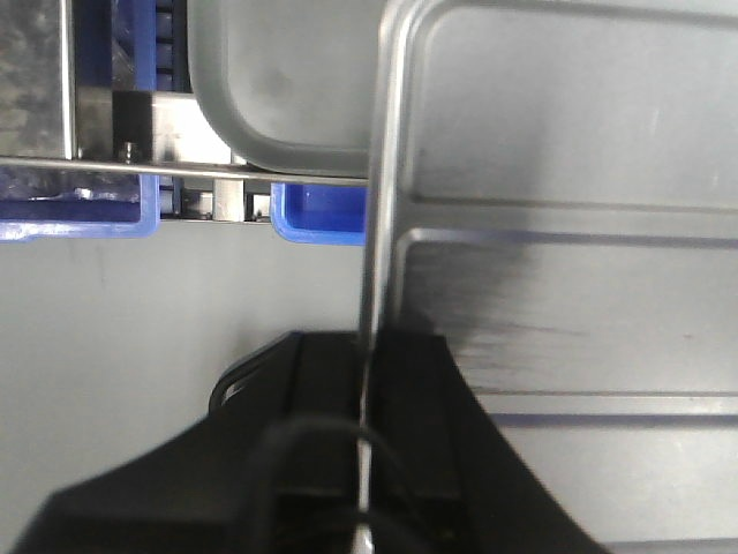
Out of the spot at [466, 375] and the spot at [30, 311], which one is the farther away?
The spot at [30, 311]
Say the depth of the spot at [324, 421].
8.3 cm
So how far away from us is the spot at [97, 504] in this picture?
5.7 cm
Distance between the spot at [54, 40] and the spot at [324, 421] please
18.8 cm
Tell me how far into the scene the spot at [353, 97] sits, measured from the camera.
24.6 cm
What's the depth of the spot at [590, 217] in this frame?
12.7 cm
